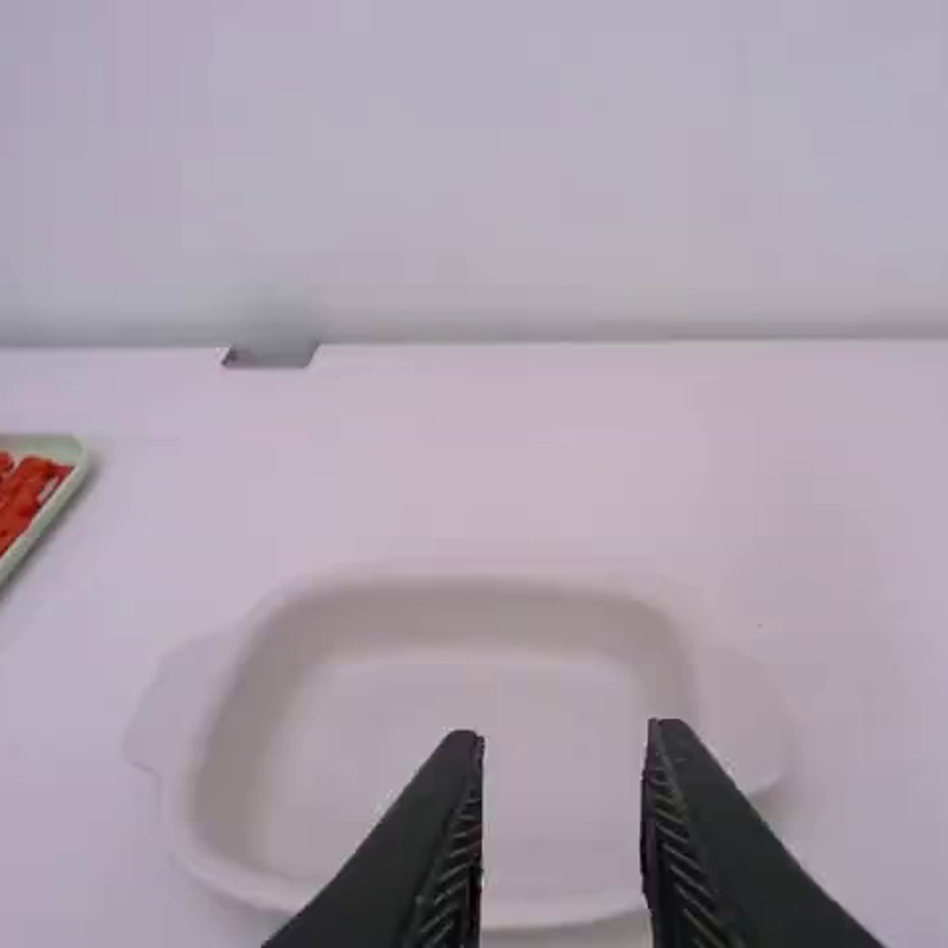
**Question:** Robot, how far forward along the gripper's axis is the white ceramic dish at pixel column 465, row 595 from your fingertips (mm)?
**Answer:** 215mm

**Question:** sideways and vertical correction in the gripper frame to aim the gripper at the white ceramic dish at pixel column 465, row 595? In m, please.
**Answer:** 0.045m left and 0.121m down

